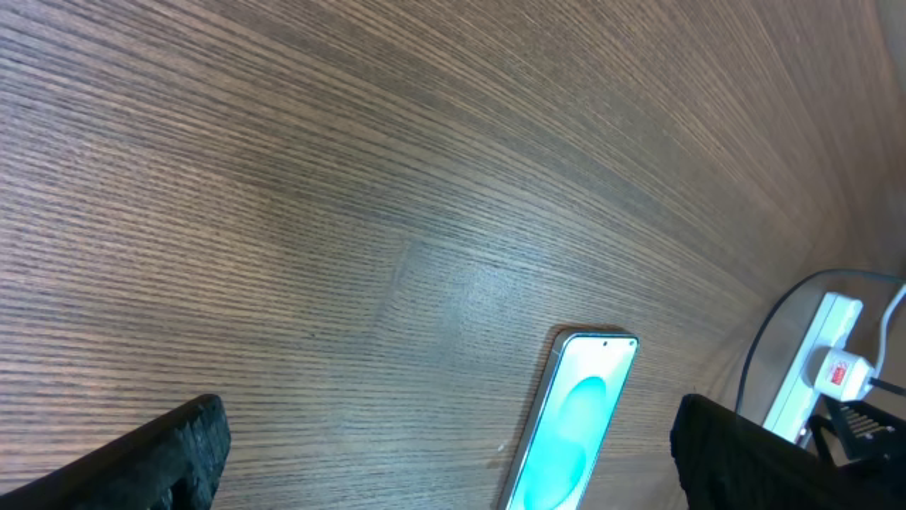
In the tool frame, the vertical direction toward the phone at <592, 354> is down.
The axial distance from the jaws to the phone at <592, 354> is 133 mm.
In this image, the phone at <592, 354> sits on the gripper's right.
